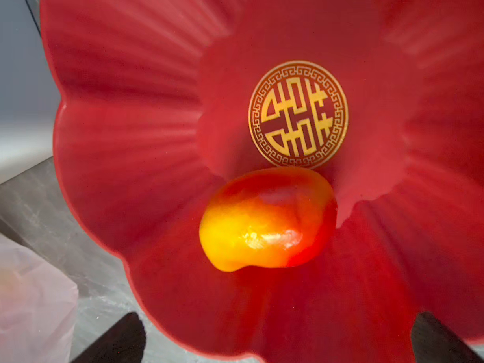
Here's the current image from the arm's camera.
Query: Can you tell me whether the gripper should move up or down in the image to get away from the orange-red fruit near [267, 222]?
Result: Down.
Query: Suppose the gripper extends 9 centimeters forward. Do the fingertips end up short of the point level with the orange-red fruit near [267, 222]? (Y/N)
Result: N.
